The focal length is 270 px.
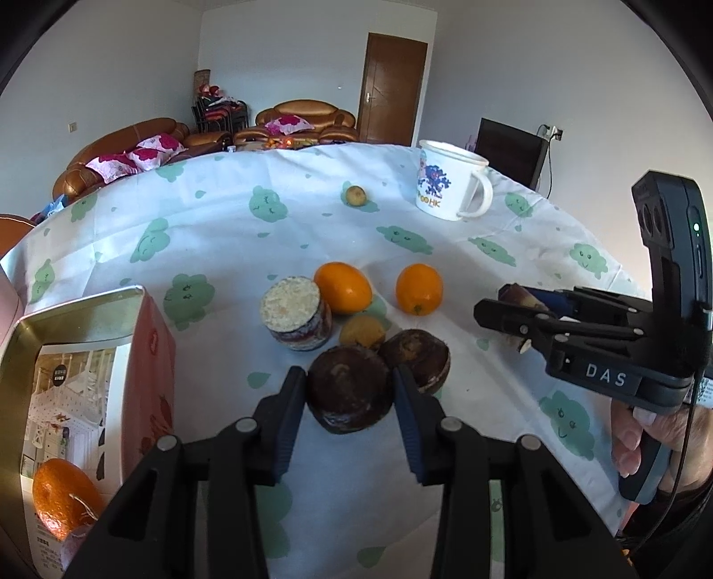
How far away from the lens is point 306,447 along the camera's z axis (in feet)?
0.401

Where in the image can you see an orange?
[63, 499]

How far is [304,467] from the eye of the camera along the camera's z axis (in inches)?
4.49

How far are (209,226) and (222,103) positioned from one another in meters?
3.974

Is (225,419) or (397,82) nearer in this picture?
(225,419)

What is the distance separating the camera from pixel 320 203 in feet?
1.089

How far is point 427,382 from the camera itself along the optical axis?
5.10 inches

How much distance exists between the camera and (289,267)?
0.744 feet

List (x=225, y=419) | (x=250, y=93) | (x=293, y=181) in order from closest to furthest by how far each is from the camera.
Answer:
(x=225, y=419) < (x=293, y=181) < (x=250, y=93)

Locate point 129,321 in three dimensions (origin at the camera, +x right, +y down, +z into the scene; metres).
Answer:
(-0.146, 0.011, 0.138)

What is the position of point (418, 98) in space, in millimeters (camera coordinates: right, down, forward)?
(1064, -3142, 3177)

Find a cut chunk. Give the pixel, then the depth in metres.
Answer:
(297, 319), 0.141 metres

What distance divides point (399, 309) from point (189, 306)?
0.524ft

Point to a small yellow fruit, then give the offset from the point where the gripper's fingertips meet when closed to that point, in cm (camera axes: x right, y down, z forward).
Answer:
(362,332), offset (0.8, -1.9, 2.7)

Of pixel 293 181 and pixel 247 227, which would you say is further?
pixel 293 181

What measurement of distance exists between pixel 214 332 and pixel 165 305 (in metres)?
0.055

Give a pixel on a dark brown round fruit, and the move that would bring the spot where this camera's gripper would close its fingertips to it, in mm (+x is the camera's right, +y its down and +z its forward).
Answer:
[350, 392], offset (1, 1, -23)

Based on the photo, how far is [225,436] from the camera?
6.9 centimetres

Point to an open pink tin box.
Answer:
[80,303]

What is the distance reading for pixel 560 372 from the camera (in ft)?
0.302

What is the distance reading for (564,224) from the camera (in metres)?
0.311

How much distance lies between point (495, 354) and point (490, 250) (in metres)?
0.171
